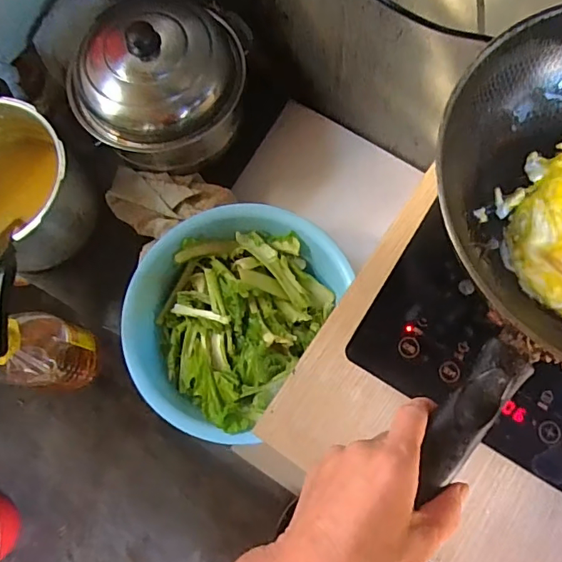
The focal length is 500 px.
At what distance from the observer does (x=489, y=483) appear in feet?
1.423

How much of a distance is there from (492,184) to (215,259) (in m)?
0.427

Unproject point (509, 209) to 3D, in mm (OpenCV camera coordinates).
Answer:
(205, -64, 445)

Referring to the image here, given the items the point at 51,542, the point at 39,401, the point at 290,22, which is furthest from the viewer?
the point at 39,401

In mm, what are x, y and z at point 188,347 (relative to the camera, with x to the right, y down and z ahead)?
(-131, 94, 713)

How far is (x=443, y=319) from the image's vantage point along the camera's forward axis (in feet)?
1.394

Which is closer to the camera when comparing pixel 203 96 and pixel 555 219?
pixel 555 219

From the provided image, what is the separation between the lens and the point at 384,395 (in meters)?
0.457

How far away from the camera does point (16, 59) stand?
95.8 centimetres

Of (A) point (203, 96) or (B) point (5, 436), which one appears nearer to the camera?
(A) point (203, 96)

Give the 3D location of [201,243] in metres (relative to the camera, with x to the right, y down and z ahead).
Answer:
(-0.116, -0.056, 0.742)

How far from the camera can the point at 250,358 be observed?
68.1 centimetres

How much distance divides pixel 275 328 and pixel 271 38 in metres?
0.486

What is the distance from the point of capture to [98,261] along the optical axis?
0.878 m

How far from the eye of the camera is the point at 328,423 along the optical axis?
0.458 m

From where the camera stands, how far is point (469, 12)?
556 millimetres

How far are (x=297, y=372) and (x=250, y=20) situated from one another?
618mm

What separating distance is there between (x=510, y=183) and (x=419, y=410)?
0.830ft

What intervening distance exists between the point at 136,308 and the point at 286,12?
473 millimetres

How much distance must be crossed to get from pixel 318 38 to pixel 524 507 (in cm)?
64.7

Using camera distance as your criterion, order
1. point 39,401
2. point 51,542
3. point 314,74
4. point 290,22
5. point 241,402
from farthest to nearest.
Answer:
point 39,401
point 51,542
point 314,74
point 290,22
point 241,402

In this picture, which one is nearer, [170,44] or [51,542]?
[170,44]

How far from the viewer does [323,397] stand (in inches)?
18.37
